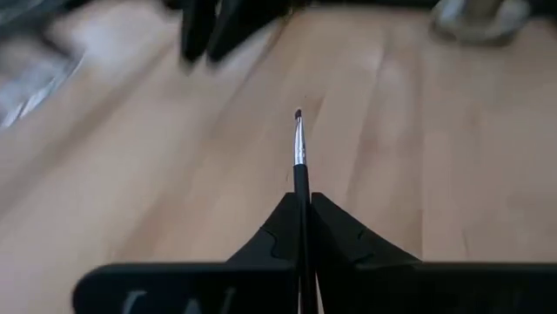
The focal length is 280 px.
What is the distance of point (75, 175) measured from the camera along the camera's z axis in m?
0.226

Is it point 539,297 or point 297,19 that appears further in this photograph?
point 297,19

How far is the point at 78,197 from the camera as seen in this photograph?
21.2 cm

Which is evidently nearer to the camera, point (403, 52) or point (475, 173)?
point (475, 173)

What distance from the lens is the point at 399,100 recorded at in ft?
0.863

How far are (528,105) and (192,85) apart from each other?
32.0 cm

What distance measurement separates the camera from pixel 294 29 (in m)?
0.368

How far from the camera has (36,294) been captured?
0.167 meters

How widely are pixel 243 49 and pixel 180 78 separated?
8.5 centimetres

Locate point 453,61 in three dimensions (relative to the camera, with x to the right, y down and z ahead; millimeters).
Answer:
(186, -105, 300)

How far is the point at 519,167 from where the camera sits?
207 mm

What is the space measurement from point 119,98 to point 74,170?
0.312ft

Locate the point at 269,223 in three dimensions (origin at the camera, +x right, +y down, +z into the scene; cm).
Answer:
(-0.3, 1.8, 7.9)

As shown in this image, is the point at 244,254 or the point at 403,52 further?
the point at 403,52

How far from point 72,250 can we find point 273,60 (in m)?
0.255

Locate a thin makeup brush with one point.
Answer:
(298,149)

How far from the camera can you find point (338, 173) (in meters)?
0.212

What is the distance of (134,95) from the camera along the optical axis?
0.293 meters
